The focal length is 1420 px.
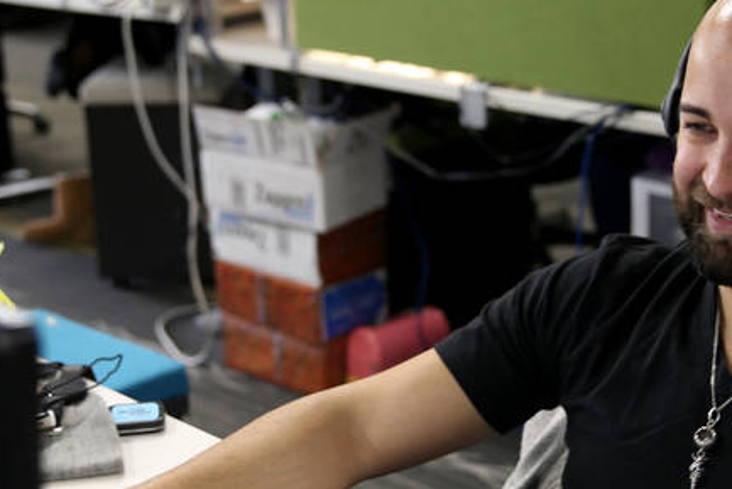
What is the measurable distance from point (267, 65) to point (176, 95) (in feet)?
1.76

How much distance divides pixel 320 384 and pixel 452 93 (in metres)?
0.82

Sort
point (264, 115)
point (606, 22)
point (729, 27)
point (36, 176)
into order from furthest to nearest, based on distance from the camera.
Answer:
point (36, 176) → point (264, 115) → point (606, 22) → point (729, 27)

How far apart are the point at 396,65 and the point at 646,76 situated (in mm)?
695

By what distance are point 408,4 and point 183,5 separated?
74 cm

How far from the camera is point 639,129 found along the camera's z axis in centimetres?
270

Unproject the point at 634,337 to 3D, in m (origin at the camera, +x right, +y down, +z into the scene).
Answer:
(0.26, 0.09, 1.35)

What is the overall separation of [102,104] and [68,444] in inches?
98.0

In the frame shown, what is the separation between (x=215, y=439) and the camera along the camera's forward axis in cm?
149

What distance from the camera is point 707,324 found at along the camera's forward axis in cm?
131

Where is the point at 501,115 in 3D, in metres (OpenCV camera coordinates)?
(0.34, -0.33, 3.59)

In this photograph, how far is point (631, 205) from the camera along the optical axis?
319cm

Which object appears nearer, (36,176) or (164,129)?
(164,129)

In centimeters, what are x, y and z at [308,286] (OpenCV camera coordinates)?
(-13, 10, 329)

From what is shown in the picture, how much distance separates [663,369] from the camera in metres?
1.31

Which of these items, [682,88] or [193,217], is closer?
[682,88]

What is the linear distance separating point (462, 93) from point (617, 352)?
1.61 metres

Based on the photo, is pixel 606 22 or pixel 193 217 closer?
pixel 606 22

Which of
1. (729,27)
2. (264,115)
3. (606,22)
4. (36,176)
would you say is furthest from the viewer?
(36,176)

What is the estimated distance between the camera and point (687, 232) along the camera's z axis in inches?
50.8

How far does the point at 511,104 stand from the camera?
285cm

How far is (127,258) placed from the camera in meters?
3.98

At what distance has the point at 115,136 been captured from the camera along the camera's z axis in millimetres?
3836
